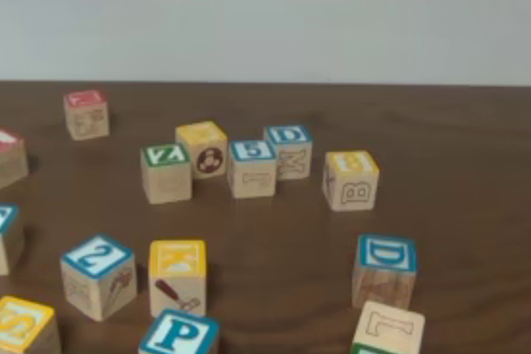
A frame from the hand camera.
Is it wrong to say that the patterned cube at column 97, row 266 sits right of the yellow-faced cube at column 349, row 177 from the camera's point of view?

Yes.

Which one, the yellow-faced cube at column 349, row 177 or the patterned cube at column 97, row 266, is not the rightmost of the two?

The patterned cube.

